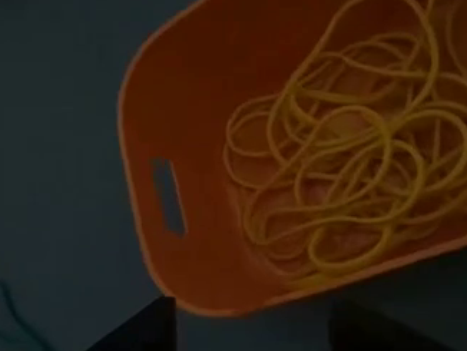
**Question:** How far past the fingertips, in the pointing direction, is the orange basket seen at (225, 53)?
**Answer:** Close to 9 centimetres.

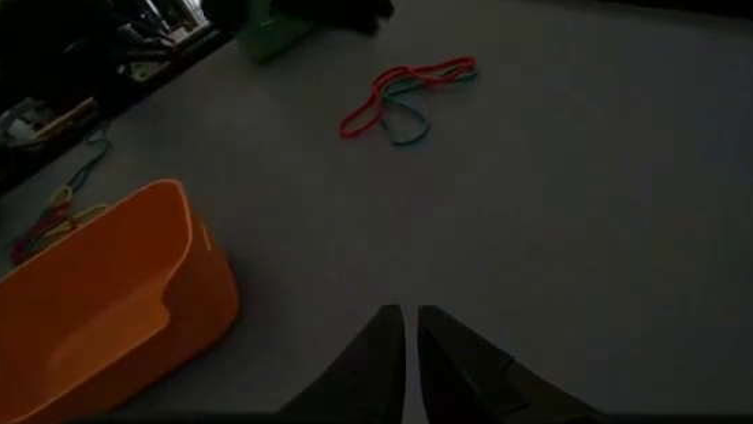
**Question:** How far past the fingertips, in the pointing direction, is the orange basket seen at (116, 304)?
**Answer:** Close to 17 centimetres.

